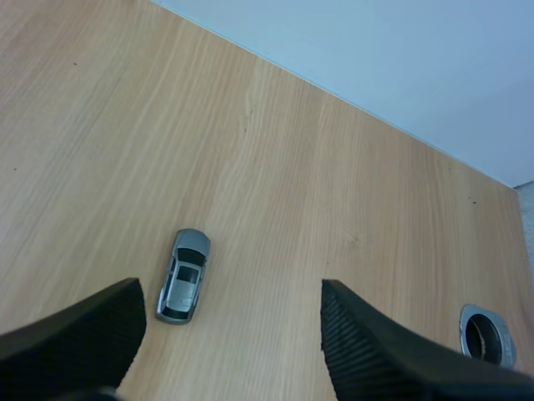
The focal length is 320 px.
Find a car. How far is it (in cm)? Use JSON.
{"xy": [178, 294], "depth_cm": 21.5}
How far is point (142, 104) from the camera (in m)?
0.275
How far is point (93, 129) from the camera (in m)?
0.251
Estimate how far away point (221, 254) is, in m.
0.260
